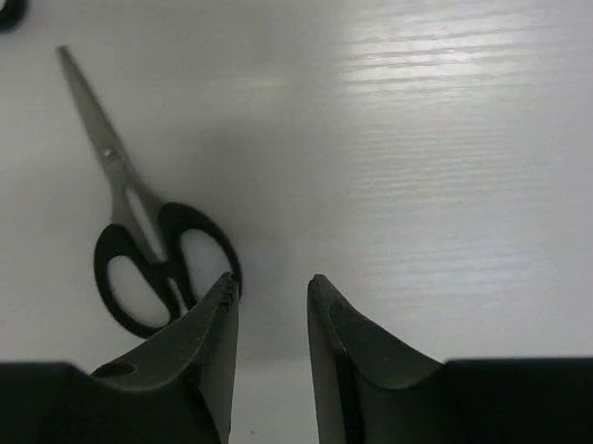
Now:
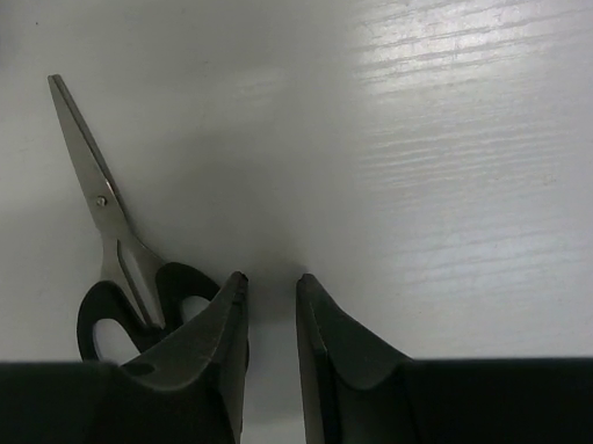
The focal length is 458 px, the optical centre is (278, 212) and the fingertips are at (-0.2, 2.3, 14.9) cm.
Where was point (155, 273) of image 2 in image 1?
[158, 213]
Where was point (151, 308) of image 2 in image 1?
[157, 248]
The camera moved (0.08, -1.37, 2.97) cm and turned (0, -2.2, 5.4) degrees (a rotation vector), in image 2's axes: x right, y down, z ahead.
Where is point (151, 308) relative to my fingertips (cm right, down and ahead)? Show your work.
Same point in image 1: (157, 248)
Lens distortion: small
With the camera's turn undone = (157, 248) rotated by (0, 2.2, -5.4) degrees = (179, 258)
Disparity in y = 258 - 308 = -50 px
Pixels from centre = 258 - 212 = 46 px
Depth = (focal length · move down - pixels from centre · move ahead) / disparity = (458 · (-1.37) - 46 · 2.97) / (-50) = (-627.46 - 136.62) / (-50) = -764.08 / (-50) = 15.3 cm
Right of the camera = (x - centre x) · depth / focal length = (151 - 278) · 15.3 / 458 = -4.2 cm
Down from the camera = (y - centre y) · depth / focal length = (308 - 212) · 15.3 / 458 = 3.2 cm
From the fingertips = (right, down, depth) - fingertips = (-4.2, 3.2, 15.3) - (-0.2, 2.3, 14.9) = (-4.0, 0.9, 0.4) cm
Is that point where the fingertips would close? maybe
